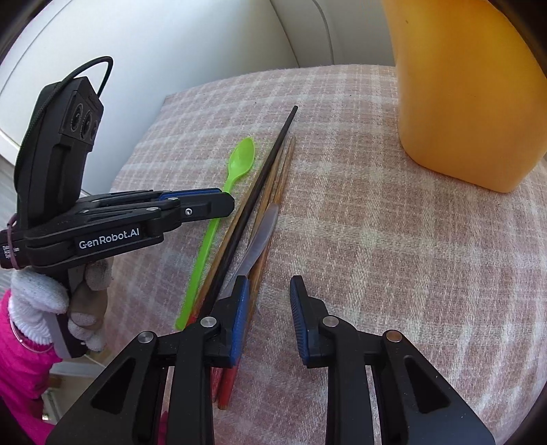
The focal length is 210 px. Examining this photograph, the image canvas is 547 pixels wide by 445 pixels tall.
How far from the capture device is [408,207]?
0.115 metres

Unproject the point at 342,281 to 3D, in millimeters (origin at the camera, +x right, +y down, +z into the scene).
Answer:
(42, 32, 114)

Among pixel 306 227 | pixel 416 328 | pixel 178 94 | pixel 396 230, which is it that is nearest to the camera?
pixel 416 328

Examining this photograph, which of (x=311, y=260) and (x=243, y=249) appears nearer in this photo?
(x=311, y=260)

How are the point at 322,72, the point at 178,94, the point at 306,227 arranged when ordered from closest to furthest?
1. the point at 306,227
2. the point at 322,72
3. the point at 178,94

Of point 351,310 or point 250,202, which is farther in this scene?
point 250,202

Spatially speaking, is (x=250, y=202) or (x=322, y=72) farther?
(x=322, y=72)

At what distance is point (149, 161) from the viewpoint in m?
0.253

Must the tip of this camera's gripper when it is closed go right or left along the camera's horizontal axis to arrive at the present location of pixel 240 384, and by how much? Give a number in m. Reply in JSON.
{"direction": "left", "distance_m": 0.020}

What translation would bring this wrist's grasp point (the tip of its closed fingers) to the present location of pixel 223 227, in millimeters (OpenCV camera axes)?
(-37, -36, 30)

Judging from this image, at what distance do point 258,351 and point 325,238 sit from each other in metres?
0.082

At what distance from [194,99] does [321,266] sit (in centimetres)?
32.4

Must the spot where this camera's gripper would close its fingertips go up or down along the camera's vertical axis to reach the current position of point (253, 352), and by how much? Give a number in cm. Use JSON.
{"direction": "down", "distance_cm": 4.2}

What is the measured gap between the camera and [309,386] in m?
0.095

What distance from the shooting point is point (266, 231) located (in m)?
0.142

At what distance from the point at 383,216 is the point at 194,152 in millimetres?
199

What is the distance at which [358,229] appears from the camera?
0.402 ft

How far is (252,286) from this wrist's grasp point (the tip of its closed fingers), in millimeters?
12

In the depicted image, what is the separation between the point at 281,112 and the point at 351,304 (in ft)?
0.602

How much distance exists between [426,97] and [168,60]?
1.442 ft

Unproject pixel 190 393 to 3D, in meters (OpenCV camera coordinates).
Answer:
(-0.022, 0.046, 0.042)

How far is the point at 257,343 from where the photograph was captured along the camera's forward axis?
11.7 centimetres

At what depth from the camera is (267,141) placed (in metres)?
0.181

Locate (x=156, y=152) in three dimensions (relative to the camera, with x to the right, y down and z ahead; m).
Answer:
(-0.160, -0.106, 0.256)

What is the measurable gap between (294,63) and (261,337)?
60.7 centimetres

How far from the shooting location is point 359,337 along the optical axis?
65mm

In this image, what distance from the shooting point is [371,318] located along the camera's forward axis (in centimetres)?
10.0
